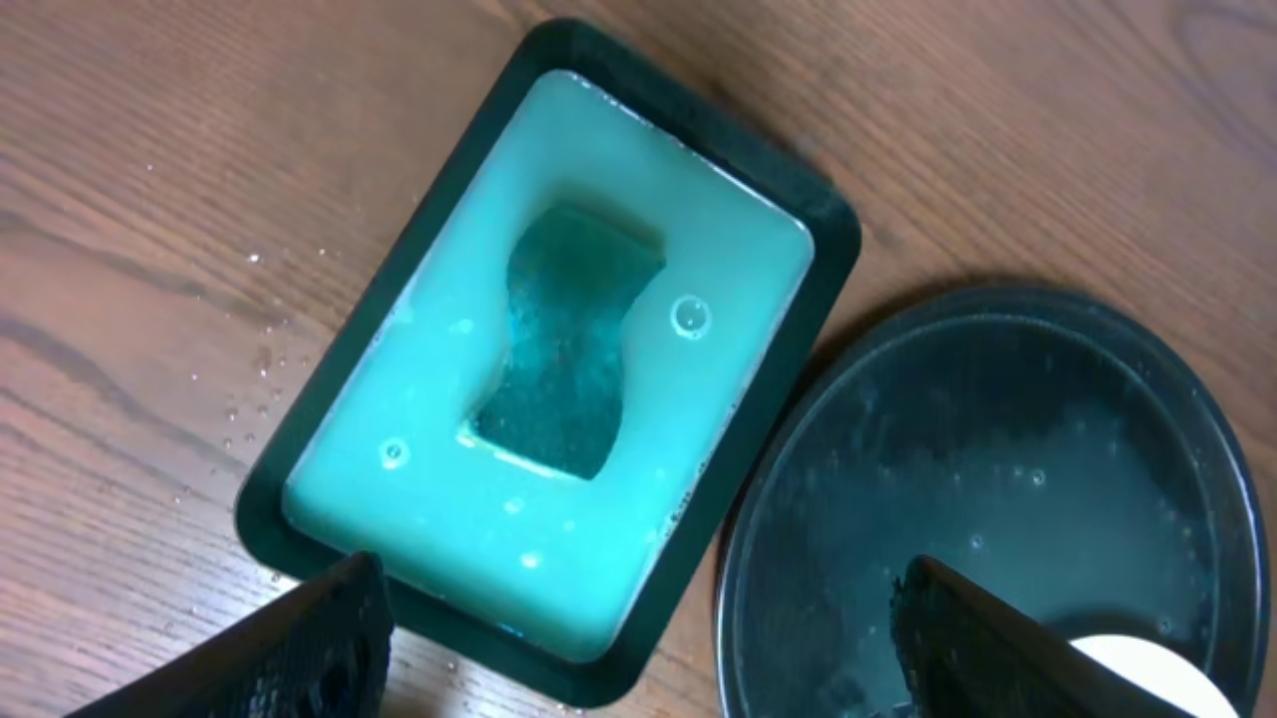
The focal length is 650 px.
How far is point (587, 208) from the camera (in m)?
0.324
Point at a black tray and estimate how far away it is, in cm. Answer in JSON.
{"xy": [998, 479], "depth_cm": 37.9}
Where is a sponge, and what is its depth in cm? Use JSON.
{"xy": [569, 342], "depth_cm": 31.6}
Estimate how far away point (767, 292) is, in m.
0.346
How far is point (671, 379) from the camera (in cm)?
33.2
